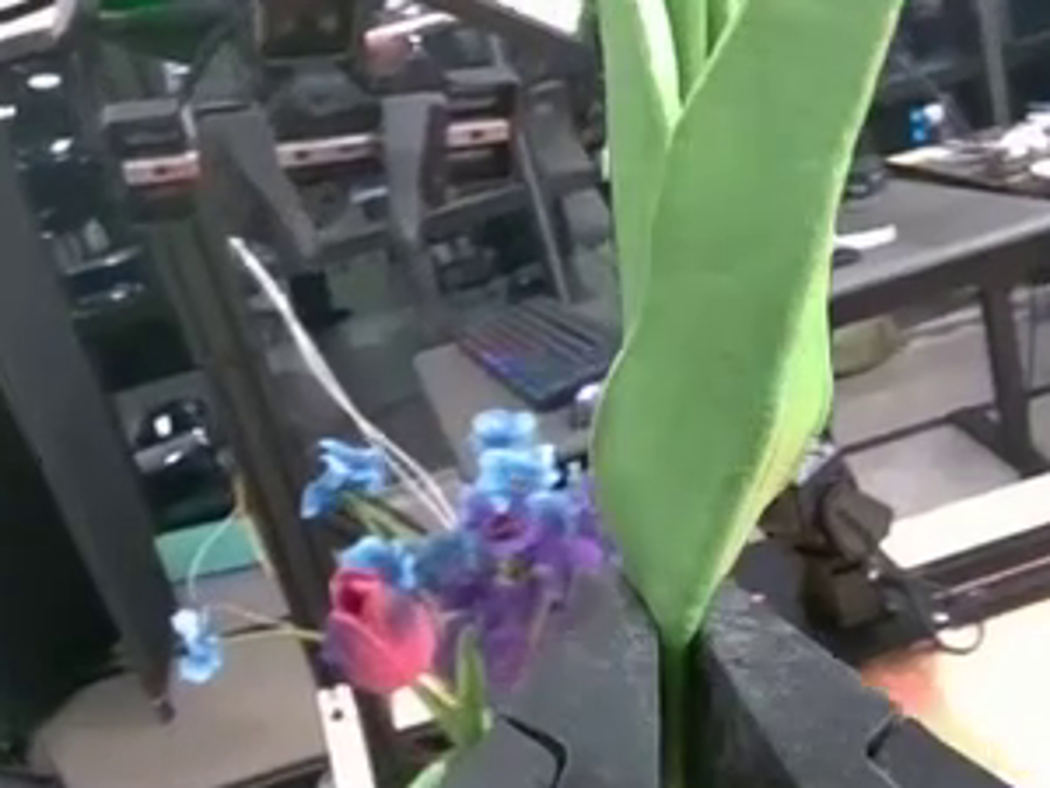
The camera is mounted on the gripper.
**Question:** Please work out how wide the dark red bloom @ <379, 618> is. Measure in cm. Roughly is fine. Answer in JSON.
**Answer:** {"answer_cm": 4}

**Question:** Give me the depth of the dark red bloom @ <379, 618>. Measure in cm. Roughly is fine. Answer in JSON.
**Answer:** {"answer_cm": 41}

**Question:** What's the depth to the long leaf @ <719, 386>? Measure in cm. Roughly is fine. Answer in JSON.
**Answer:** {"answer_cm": 9}

